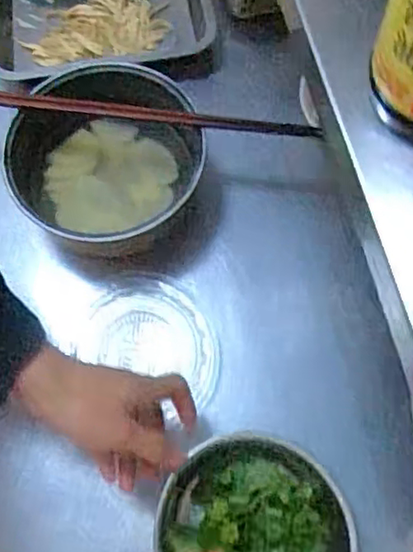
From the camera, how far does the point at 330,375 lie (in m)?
0.664

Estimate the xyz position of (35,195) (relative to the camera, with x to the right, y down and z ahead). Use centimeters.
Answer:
(-19.8, -9.2, 70.9)

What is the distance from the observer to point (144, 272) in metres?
0.689

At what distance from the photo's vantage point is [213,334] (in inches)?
26.80

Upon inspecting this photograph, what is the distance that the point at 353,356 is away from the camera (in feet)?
2.174

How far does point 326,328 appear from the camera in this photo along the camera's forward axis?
26.50 inches

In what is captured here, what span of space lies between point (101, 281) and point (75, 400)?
0.766 ft

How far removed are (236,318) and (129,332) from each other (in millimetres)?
114

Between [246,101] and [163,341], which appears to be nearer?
[163,341]

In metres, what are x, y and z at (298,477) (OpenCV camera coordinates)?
(0.079, 0.173, 0.589)

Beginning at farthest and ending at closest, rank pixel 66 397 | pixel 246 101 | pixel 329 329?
1. pixel 246 101
2. pixel 329 329
3. pixel 66 397

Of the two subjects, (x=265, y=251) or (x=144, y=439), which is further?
(x=265, y=251)

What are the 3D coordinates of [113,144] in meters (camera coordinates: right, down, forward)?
(-0.108, -0.152, 0.711)

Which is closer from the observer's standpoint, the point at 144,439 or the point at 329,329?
the point at 144,439

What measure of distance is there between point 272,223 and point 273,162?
0.066 metres

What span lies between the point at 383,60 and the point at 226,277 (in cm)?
42.6

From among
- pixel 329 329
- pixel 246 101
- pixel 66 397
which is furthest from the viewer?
pixel 246 101

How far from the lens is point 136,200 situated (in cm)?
70.5

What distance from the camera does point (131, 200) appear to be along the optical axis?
0.710m

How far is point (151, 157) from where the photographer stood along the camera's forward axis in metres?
0.715

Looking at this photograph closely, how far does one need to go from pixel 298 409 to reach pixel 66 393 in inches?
10.61

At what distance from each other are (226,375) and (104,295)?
154 millimetres

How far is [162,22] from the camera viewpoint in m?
0.791
